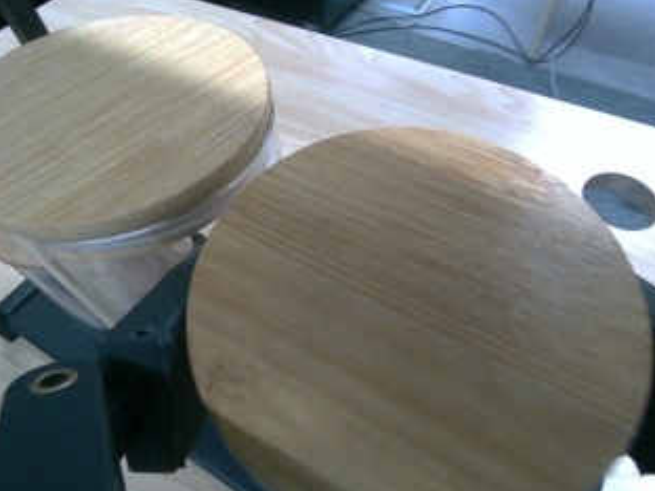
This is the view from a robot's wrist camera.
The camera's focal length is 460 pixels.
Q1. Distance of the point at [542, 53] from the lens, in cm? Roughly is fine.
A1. 144 cm

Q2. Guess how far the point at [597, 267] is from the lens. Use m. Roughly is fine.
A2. 0.06 m

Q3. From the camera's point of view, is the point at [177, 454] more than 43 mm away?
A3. Yes

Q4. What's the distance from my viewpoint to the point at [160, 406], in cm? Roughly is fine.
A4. 7 cm

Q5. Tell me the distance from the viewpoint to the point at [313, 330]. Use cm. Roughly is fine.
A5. 6 cm

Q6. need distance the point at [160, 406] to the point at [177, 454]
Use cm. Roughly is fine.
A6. 1 cm

